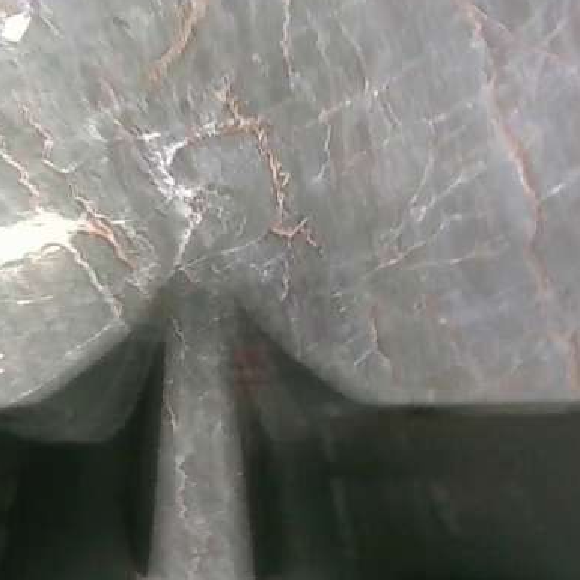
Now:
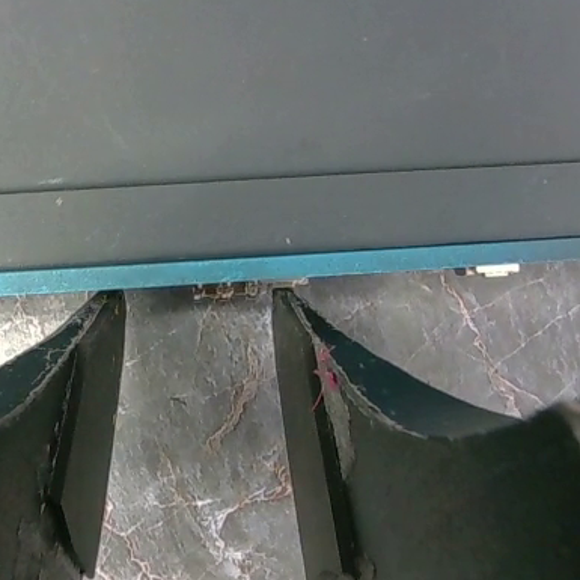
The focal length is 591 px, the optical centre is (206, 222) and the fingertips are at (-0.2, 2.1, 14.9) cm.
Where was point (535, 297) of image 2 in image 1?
out of view
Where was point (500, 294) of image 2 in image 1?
out of view
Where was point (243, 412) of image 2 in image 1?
[192, 35]
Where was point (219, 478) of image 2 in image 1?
[167, 109]
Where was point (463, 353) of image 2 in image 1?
out of view
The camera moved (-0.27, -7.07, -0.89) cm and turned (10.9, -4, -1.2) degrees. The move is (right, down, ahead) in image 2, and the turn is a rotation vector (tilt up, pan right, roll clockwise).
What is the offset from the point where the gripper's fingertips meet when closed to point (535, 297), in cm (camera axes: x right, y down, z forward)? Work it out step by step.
Match in image 1: out of view, so can't triangulate
Estimated depth: about 16.6 cm
Right of the camera = (x - centre x) * depth / focal length = (535 - 206) * 16.6 / 591 = 9.2 cm
Down from the camera = (y - centre y) * depth / focal length = (297 - 222) * 16.6 / 591 = 2.1 cm
From the fingertips = (right, down, depth) - fingertips = (9.2, 2.1, 16.6) - (-0.2, 2.1, 14.9) = (9.4, 0.0, 1.7) cm
If I closed now, would that point be between the fingertips? no
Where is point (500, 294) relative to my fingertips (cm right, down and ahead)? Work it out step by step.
Match in image 1: out of view, so can't triangulate
Estimated depth: about 16.6 cm
Right of the camera = (x - centre x) * depth / focal length = (500 - 206) * 16.6 / 591 = 8.3 cm
Down from the camera = (y - centre y) * depth / focal length = (294 - 222) * 16.6 / 591 = 2.0 cm
From the fingertips = (right, down, depth) - fingertips = (8.3, 2.0, 16.6) - (-0.2, 2.1, 14.9) = (8.5, -0.1, 1.7) cm
If I closed now, would that point be between the fingertips? no
